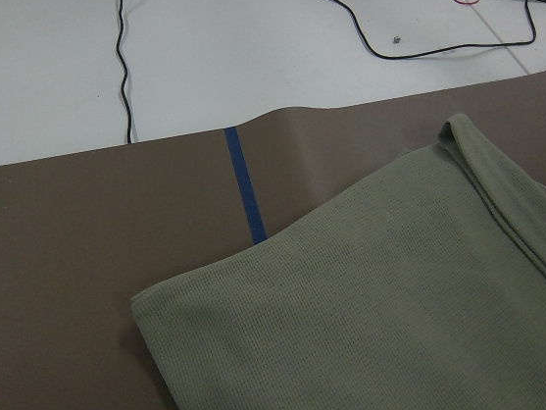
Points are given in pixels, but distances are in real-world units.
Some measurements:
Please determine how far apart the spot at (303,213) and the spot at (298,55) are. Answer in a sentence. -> Between the spot at (303,213) and the spot at (298,55), the distance is 335 millimeters.
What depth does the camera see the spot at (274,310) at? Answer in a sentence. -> Looking through the camera, the spot at (274,310) is about 302 millimeters away.
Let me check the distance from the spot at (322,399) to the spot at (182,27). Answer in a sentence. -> The straight-line distance between the spot at (322,399) and the spot at (182,27) is 537 millimeters.
